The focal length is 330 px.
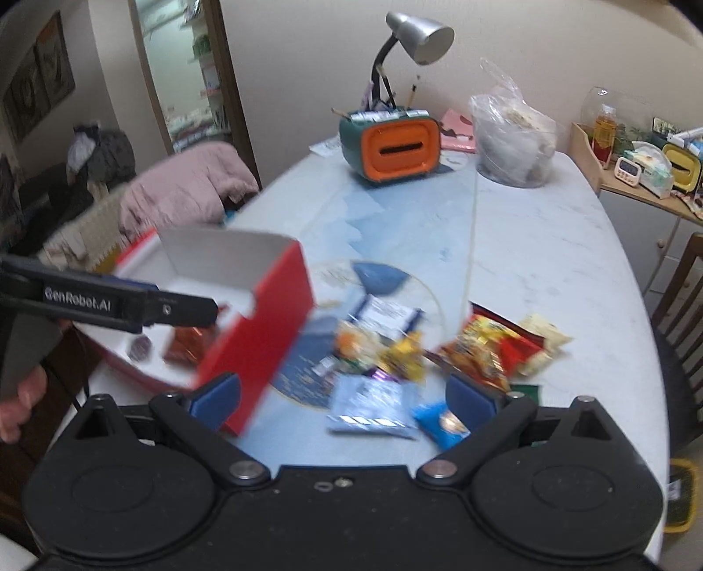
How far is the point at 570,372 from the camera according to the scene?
1.028 feet

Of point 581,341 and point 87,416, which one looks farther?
point 581,341

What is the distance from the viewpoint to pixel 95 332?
375mm

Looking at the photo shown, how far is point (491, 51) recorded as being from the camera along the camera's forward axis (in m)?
0.708

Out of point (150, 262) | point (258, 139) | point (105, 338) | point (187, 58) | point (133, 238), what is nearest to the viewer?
point (105, 338)

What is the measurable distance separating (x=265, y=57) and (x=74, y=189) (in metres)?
1.420

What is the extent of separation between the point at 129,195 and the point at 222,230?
0.864 meters

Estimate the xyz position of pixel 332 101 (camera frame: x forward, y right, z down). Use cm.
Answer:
(103.2, -4.8, -72.0)

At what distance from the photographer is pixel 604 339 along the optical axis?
333 mm

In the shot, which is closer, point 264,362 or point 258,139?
point 264,362

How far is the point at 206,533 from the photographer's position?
0.039m

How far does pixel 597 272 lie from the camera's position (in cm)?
41.7

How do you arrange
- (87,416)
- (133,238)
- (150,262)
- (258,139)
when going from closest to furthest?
(87,416) → (150,262) → (133,238) → (258,139)

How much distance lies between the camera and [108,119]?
1.396m

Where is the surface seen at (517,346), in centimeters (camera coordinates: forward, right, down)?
(29.7, 17.4, 4.7)

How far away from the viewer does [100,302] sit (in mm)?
113

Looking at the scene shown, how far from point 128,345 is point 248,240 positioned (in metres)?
0.258

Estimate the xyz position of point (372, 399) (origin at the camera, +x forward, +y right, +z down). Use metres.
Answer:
(0.311, 0.026, 0.098)

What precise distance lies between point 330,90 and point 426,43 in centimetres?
51.3

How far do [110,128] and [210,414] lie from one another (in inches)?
87.09

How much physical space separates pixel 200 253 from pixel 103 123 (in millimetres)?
1935

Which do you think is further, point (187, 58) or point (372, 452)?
point (187, 58)

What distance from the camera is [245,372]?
0.309 metres
